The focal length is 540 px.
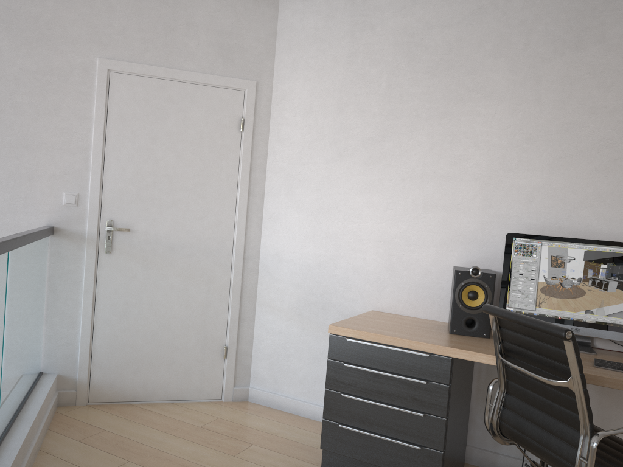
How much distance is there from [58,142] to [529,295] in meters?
2.78

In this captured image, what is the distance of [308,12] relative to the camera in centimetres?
345

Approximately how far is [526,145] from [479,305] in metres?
0.89

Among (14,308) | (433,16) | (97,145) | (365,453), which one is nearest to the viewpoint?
(14,308)

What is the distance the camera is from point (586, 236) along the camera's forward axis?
271 centimetres

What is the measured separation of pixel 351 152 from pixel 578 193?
1285 millimetres

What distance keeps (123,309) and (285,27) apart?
2.09 meters

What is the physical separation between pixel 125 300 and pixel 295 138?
4.88 ft

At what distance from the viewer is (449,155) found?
9.93ft

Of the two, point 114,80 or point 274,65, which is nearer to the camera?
point 114,80

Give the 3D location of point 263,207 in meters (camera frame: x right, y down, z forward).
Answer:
(-0.32, -0.17, 3.61)

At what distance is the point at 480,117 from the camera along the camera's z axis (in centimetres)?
295

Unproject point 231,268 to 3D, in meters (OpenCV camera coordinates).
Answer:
(-0.53, 0.23, 3.58)

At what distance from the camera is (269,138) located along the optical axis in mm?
3586

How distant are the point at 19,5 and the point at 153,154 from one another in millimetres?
1111

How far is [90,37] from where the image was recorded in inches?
127

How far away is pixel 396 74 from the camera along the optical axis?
10.4 ft

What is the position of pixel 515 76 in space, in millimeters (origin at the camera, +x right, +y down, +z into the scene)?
(1085, -832, 2867)

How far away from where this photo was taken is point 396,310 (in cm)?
317

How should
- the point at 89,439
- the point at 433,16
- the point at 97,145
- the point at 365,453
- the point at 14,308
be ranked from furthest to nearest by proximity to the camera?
the point at 97,145 > the point at 433,16 > the point at 89,439 > the point at 365,453 > the point at 14,308

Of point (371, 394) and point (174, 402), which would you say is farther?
point (174, 402)

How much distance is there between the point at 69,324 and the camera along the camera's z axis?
3299mm

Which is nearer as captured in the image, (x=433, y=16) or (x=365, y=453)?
(x=365, y=453)
